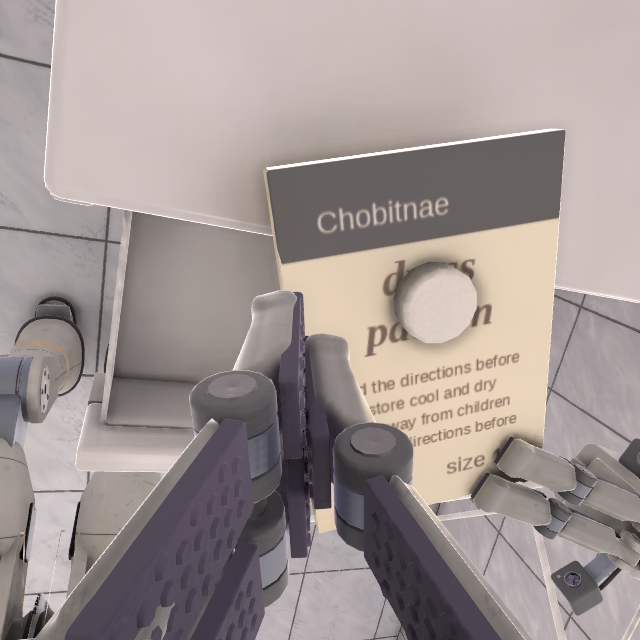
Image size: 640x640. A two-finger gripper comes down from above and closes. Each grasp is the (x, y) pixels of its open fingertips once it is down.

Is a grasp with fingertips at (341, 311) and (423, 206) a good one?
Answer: No

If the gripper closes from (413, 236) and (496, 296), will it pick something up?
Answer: No

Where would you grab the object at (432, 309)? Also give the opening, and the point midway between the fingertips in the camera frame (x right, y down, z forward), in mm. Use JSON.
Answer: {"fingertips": [[392, 347], [472, 248]], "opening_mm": 60, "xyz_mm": [54, -10, 248]}

